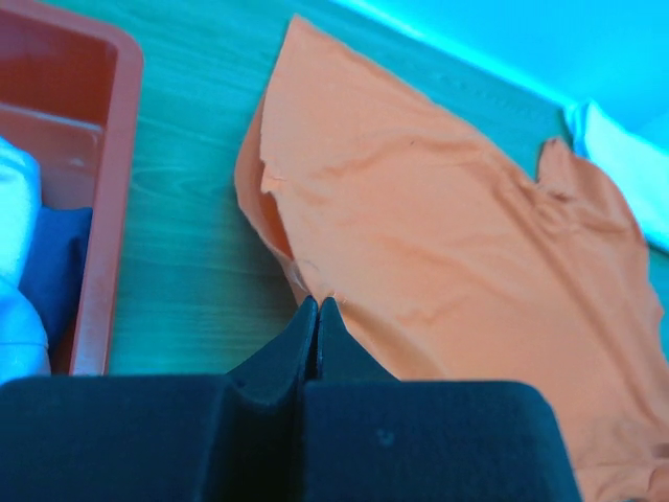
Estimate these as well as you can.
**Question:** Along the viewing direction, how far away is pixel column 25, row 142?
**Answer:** 261 millimetres

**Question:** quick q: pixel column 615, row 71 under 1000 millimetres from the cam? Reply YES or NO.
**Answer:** YES

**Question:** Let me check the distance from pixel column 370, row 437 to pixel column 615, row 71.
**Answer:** 864 millimetres

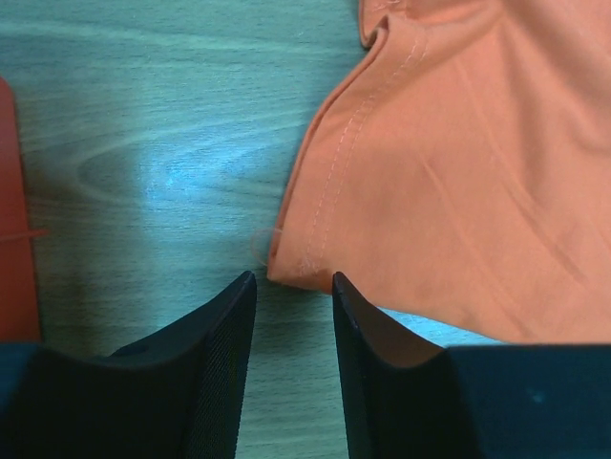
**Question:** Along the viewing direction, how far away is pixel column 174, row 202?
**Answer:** 152 millimetres

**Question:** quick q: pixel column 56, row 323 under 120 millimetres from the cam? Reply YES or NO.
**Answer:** NO

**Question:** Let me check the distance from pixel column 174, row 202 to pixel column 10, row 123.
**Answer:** 65 millimetres

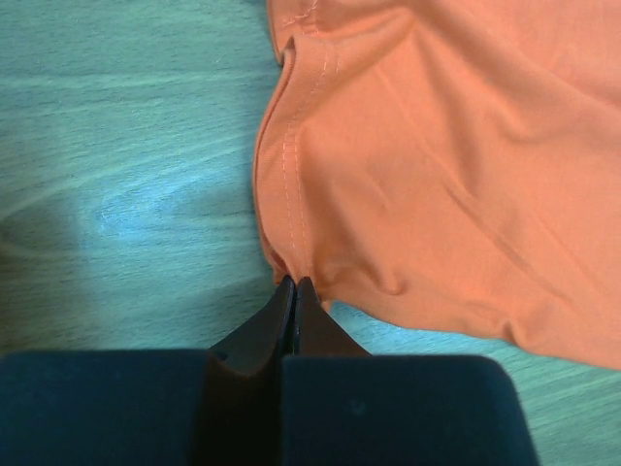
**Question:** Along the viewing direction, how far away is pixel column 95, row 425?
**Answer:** 30 millimetres

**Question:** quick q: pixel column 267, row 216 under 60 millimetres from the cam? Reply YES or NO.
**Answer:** NO

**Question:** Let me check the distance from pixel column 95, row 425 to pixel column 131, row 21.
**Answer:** 157 millimetres

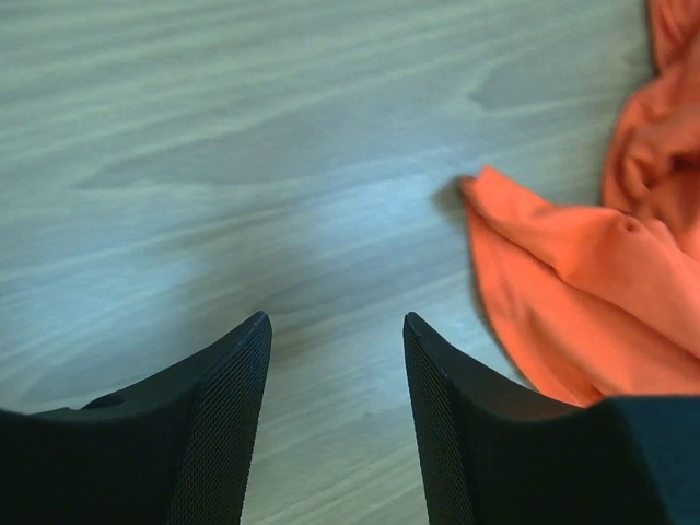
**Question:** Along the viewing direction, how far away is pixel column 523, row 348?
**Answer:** 230 millimetres

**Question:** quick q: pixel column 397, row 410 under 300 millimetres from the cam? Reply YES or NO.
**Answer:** YES

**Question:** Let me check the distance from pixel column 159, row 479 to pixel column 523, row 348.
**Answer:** 203 millimetres

